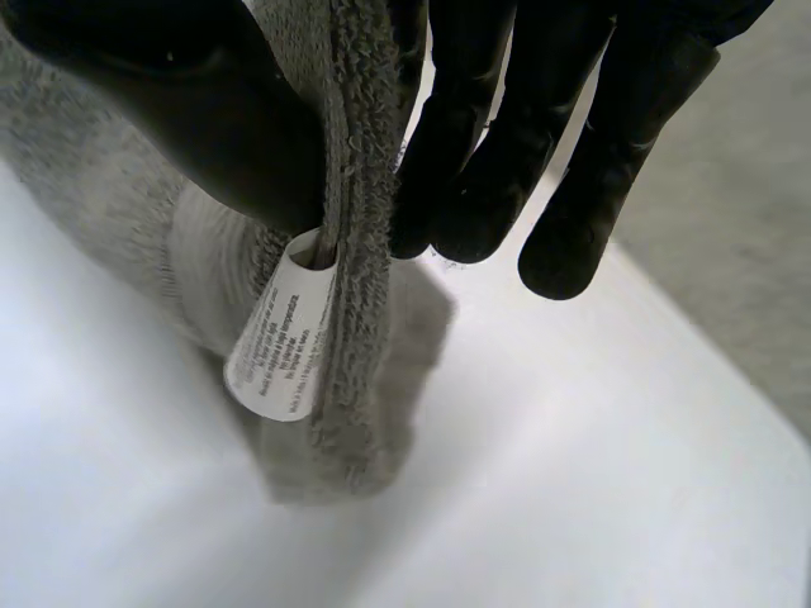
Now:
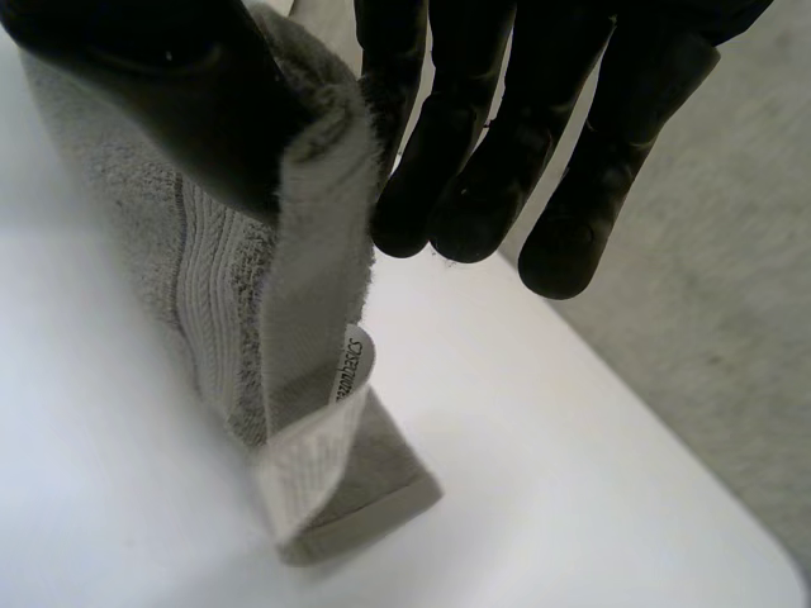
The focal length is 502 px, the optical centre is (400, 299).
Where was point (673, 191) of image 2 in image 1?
[716, 67]
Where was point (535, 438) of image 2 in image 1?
[563, 334]
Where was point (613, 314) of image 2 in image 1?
[642, 209]
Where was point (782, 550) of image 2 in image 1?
[801, 436]
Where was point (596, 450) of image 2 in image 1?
[623, 345]
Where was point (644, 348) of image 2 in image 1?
[673, 243]
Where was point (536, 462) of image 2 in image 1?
[565, 357]
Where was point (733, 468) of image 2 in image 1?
[758, 360]
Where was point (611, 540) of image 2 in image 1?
[640, 429]
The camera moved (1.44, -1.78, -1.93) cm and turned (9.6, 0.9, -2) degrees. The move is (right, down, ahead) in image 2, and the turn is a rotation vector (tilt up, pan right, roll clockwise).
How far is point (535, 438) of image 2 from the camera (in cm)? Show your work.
Match in image 1: (563, 334)
Lens distortion: small
With the camera's turn undone = (563, 334) rotated by (-9.6, -0.9, 2) degrees = (556, 426)
Disparity in x = 556 − 535 = 21 px
Pixels from centre = 556 − 400 = 156 px
Depth = (focal length × move right − pixels from centre × move ahead) ÷ disparity = (502 × 1.44 − 156 × (-1.93)) ÷ 21 = (722.88 − (-301.08)) ÷ 21 = 1023.96 ÷ 21 = 48.8 cm
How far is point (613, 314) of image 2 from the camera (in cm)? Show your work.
Match in image 1: (642, 209)
Lens distortion: small
With the camera's turn undone = (642, 209) rotated by (-9.6, -0.9, 2) degrees = (630, 303)
Disparity in x = 630 − 613 = 17 px
Pixels from centre = 630 − 400 = 230 px
Depth = (focal length × move right − pixels from centre × move ahead) ÷ disparity = (502 × 1.44 − 230 × (-1.93)) ÷ 17 = (722.88 − (-443.9)) ÷ 17 = 1166.78 ÷ 17 = 68.6 cm
